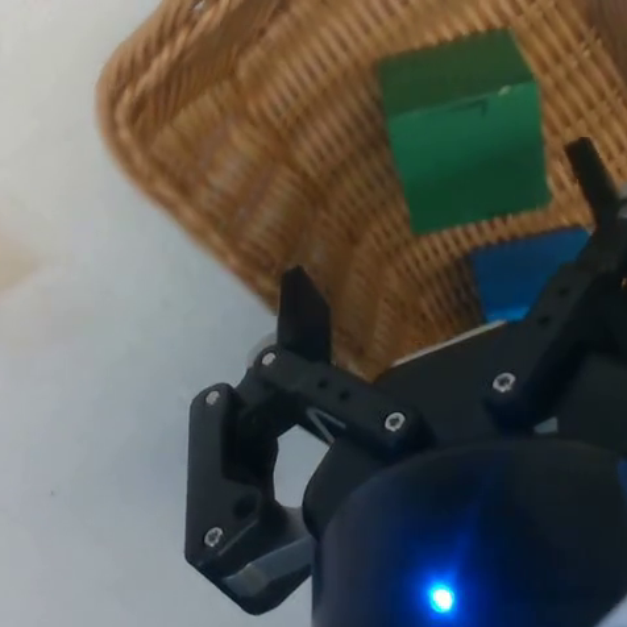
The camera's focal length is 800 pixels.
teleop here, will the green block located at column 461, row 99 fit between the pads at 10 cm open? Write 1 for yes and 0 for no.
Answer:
1
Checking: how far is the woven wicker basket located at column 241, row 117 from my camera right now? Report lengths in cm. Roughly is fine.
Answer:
33 cm.
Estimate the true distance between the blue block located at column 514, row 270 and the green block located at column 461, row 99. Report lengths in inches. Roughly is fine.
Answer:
4 in.
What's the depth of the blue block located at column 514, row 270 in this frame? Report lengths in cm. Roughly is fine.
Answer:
34 cm.
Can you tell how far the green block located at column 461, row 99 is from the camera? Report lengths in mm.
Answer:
270 mm.
